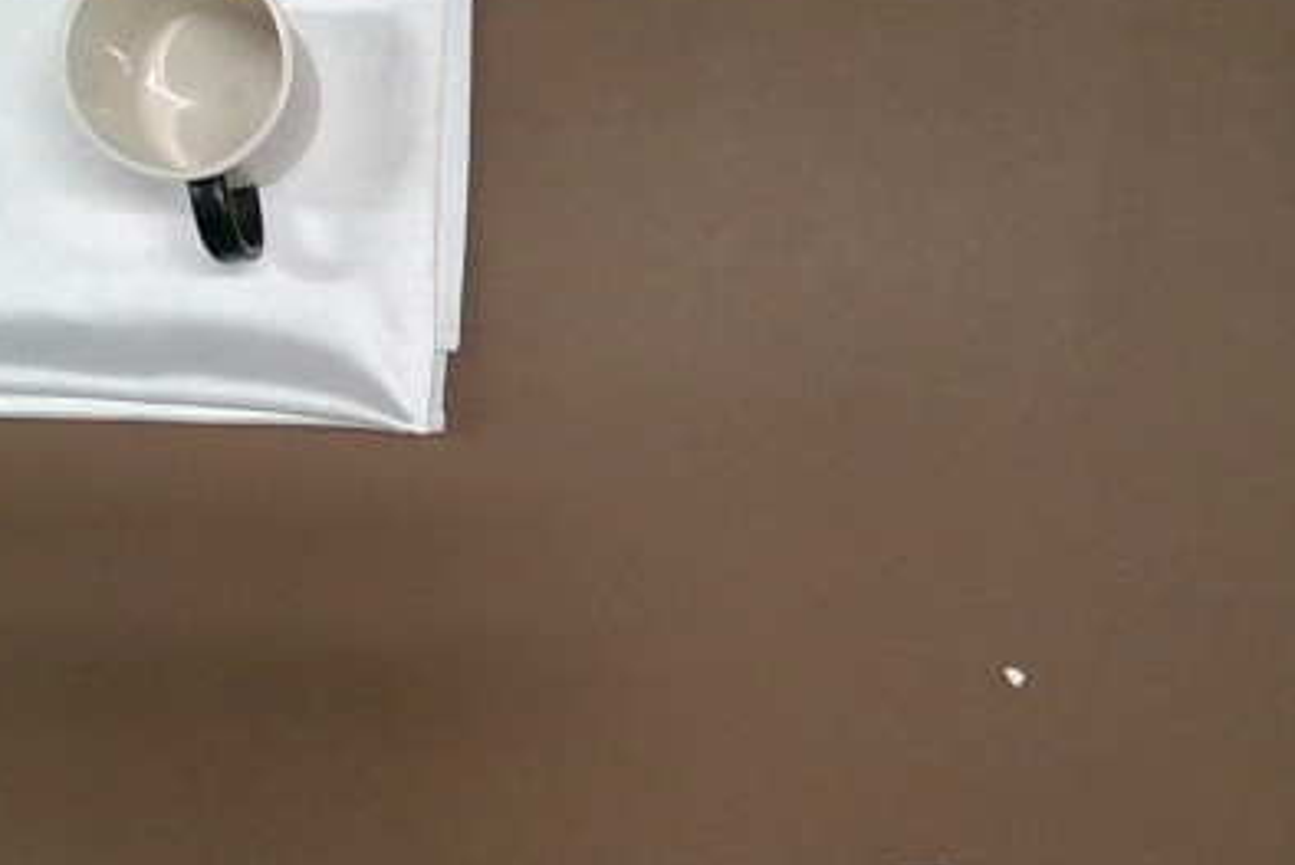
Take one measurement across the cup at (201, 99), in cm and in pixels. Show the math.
Actual span ≈ 9.6 cm
Edge pixels: (64, 74), (280, 114)
Span in the image = sqrt((280 - 64)^2 + (114 - 74)^2) = 220 px
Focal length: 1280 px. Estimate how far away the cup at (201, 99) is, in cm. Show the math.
Distance = focal length * actual span / span in the image = 1280 * 9.6 / 220 = 55.9 cm
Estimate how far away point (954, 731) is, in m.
0.615
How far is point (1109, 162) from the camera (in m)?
0.600
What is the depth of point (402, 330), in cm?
58.9
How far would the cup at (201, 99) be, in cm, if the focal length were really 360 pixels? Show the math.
Distance = focal length * actual span / span in the image = 360 * 9.6 / 220 = 15.7 cm
